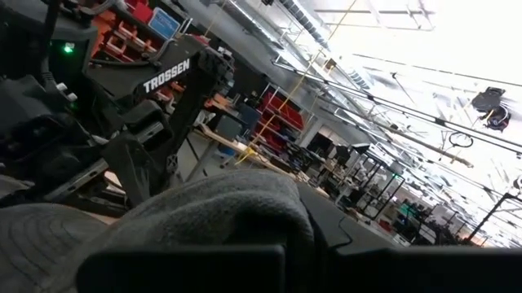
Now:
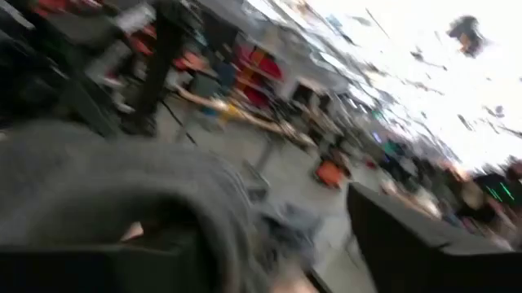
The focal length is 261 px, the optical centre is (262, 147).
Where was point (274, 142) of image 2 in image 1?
hidden
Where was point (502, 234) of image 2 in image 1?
out of view
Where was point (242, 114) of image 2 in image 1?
[258, 156]
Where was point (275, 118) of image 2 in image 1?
[291, 164]
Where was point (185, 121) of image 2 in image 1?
[203, 156]
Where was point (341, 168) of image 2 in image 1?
hidden
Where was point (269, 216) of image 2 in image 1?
hidden
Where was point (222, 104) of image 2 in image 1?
[241, 145]
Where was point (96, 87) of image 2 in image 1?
moved
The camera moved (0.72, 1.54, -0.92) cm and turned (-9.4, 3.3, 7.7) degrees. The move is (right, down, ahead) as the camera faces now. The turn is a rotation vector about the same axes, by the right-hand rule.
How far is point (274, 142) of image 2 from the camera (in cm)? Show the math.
In image 1: hidden, so can't triangulate
Depth ≈ 332.2 cm
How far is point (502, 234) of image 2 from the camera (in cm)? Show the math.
In image 1: out of view, so can't triangulate
Depth ≈ 225.8 cm
